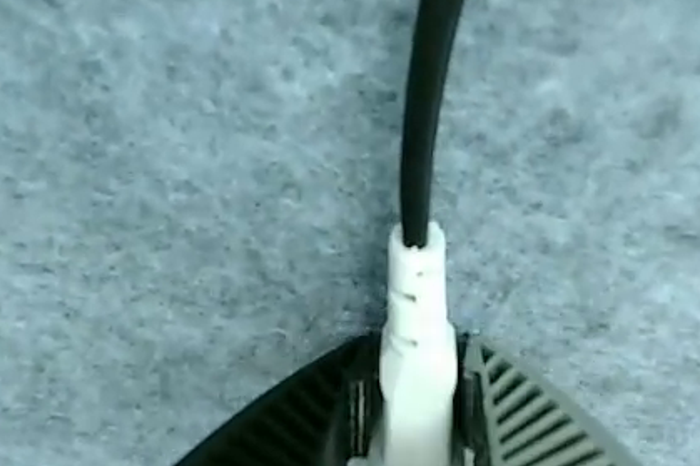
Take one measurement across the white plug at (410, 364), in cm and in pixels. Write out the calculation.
Real size: about 1.1 cm
Opposite edges: (380, 366), (457, 362)
Size in the image = sqrt((457 - 380)^2 + (366 - 362)^2) = 77 px
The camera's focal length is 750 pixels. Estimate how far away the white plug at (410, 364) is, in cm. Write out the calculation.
Distance from the camera = focal length * real size / size in the image = 750 * 1.1 / 77 = 10.7 cm
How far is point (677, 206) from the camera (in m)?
0.099
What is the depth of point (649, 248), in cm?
10.3
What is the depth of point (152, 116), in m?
0.098
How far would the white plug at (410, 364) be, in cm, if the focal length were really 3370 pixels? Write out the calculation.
Distance from the camera = focal length * real size / size in the image = 3370 * 1.1 / 77 = 48.1 cm
